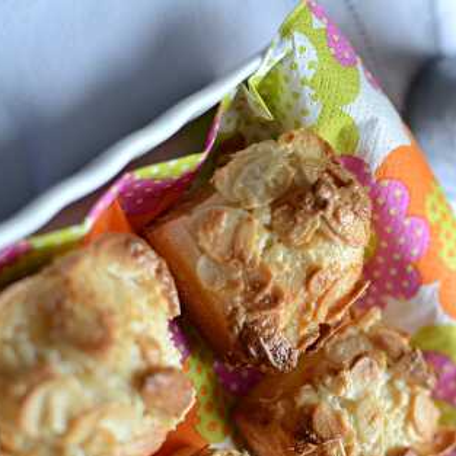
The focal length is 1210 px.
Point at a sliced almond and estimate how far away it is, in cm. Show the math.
Location: (255, 175)
Edges: (219, 191), (289, 159)
Span in pixels = √((289 - 219)² + (191 - 159)²) = 77 px
Physical span ≈ 2.2 cm
Distance = focal length × physical span / span in pixels = 1210 × 2.2 / 77 = 34.6 cm
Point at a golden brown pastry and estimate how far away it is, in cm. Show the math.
Location: (268, 249)
Edges: (225, 357), (318, 139)
Span in pixels = √((318 - 225)² + (357 - 139)²) = 237 px
Physical span ≈ 6.8 cm
Distance = focal length × physical span / span in pixels = 1210 × 6.8 / 237 = 34.7 cm
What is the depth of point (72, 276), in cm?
30.5
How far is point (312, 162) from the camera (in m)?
0.352
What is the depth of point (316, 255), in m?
0.348
